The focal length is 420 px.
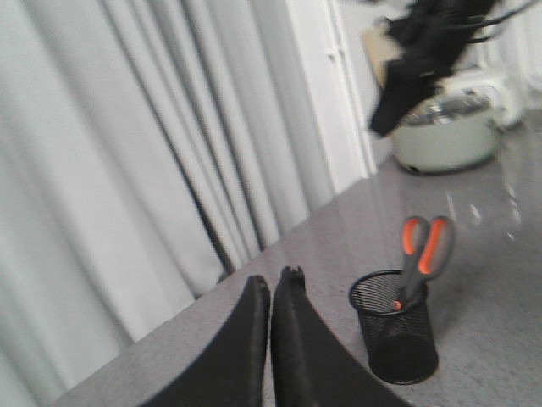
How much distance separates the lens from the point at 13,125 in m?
0.58

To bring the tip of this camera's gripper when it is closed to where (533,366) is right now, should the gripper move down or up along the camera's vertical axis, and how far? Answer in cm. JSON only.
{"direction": "down", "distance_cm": 16.0}

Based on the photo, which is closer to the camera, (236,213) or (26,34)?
(26,34)

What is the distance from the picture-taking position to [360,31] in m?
1.09

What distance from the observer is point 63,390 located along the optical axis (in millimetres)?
610

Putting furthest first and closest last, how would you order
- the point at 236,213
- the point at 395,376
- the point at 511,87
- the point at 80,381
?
the point at 511,87, the point at 236,213, the point at 80,381, the point at 395,376

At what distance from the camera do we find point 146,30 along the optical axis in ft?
2.33

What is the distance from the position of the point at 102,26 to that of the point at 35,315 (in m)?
0.44

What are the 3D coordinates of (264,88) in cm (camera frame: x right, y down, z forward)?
(-1.5, -21.3, 90.9)

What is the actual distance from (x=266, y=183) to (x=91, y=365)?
500mm

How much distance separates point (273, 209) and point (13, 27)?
60.5cm

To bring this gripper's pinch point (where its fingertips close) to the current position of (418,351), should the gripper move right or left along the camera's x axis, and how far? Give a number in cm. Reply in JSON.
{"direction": "right", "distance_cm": 16.4}

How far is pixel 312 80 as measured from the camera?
3.322 ft

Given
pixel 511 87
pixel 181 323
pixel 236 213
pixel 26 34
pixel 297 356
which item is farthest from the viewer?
pixel 511 87

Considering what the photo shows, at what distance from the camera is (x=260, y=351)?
0.08 m

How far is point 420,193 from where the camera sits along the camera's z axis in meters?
0.97

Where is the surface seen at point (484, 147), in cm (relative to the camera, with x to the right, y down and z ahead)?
(49.3, -9.1, 97.3)

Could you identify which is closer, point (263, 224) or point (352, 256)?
point (352, 256)

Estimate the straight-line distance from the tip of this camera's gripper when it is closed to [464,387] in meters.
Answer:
0.43

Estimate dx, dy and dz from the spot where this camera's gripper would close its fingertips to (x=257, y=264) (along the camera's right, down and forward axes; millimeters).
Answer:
(-28, 125, 736)

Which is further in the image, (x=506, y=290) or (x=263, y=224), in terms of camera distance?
(x=263, y=224)

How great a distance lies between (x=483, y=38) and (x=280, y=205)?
672 millimetres

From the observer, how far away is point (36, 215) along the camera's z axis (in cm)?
59.0

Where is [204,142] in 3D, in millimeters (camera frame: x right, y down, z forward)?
(-128, -84, 799)

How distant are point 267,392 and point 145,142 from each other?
0.45 meters

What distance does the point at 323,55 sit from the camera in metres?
1.02
